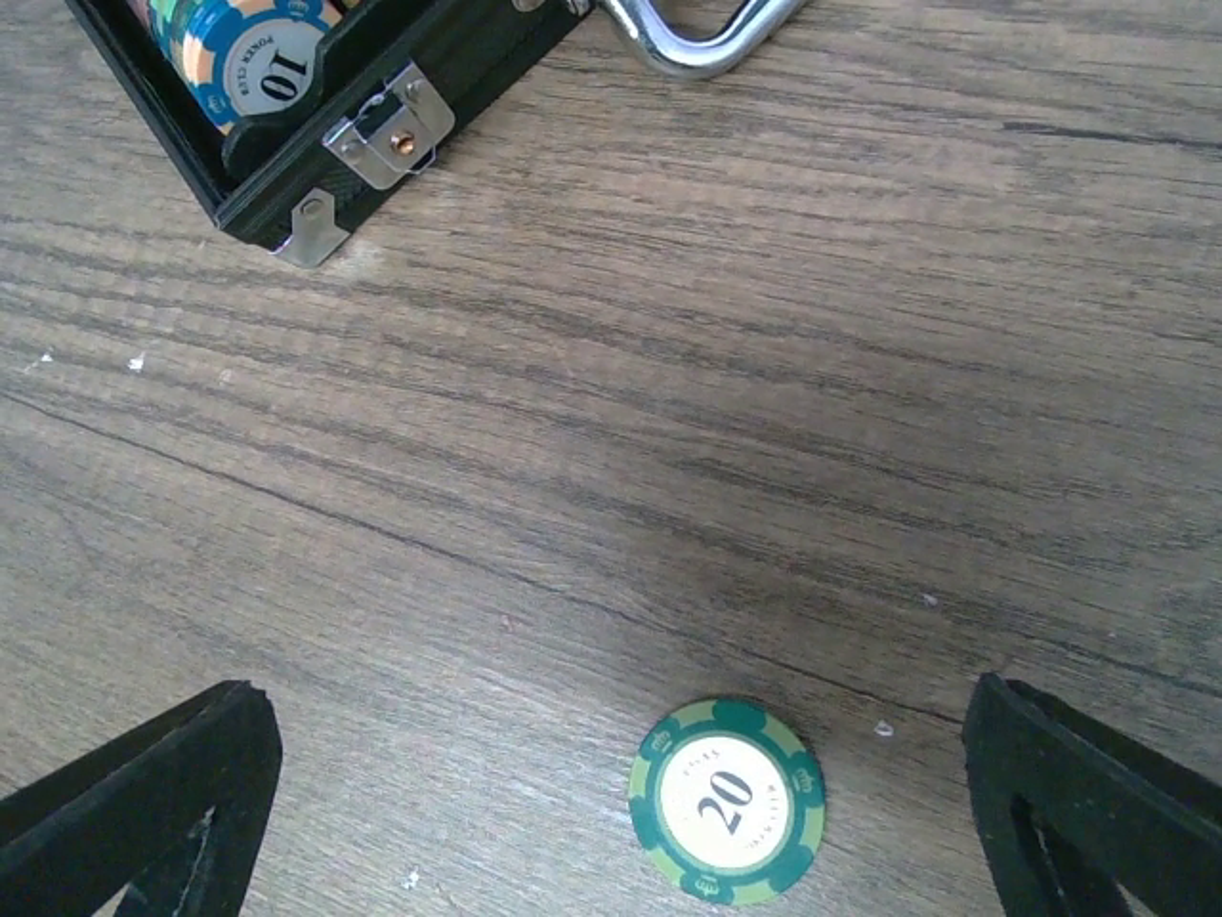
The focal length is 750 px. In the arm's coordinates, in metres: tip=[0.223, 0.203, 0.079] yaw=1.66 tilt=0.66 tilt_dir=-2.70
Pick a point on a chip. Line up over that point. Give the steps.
Chip: pixel (722, 784)
Spot straight below the gripper: (700, 672)
Error right in the picture ≈ 0.004 m
Error up in the picture ≈ -0.021 m
Picture right, in the arm's axes = (cos(yaw), sin(yaw)) = (cos(1.66), sin(1.66)) = (-0.089, 0.996)
Picture up, in the arm's axes = (-sin(yaw), cos(yaw)) = (-0.996, -0.089)
Move = error right × picture right + error up × picture up = 0.004 × (-0.089, 0.996) + (-0.021) × (-0.996, -0.089) = (0.021, 0.006) m
Goal = tip + move = (0.223, 0.203) + (0.021, 0.006) = (0.244, 0.209) m
Distance to move = √(0.021² + 0.006²) = 0.022 m
Already lined up (within 0.02 m)? 0.022 ≥ 0.02, so no
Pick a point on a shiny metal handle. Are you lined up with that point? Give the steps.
Shiny metal handle: pixel (690, 58)
Spot straight below the gripper: (700, 672)
Error right in the picture ≈ 0.003 m
Error up in the picture ≈ 0.135 m
Picture right, in the arm's axes = (cos(yaw), sin(yaw)) = (cos(1.66), sin(1.66)) = (-0.089, 0.996)
Picture up, in the arm's axes = (-sin(yaw), cos(yaw)) = (-0.996, -0.089)
Move = error right × picture right + error up × picture up = 0.003 × (-0.089, 0.996) + 0.135 × (-0.996, -0.089) = (-0.135, -0.009) m
Goal = tip + move = (0.223, 0.203) + (-0.135, -0.009) = (0.088, 0.194) m
Distance to move = √((-0.135)² + (-0.009)²) = 0.135 m
Lined up (within 0.02 m)? 0.135 ≥ 0.02, so no
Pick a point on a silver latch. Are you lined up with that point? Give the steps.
Silver latch: pixel (396, 132)
Spot straight below the gripper: (700, 672)
Error right in the picture ≈ -0.063 m
Error up in the picture ≈ 0.119 m
Picture right, in the arm's axes = (cos(yaw), sin(yaw)) = (cos(1.66), sin(1.66)) = (-0.089, 0.996)
Picture up, in the arm's axes = (-sin(yaw), cos(yaw)) = (-0.996, -0.089)
Move = error right × picture right + error up × picture up = -0.063 × (-0.089, 0.996) + 0.119 × (-0.996, -0.089) = (-0.113, -0.073) m
Goal = tip + move = (0.223, 0.203) + (-0.113, -0.073) = (0.110, 0.130) m
Distance to move = √((-0.113)² + (-0.073)²) = 0.135 m
Lined up (within 0.02 m)? 0.135 ≥ 0.02, so no
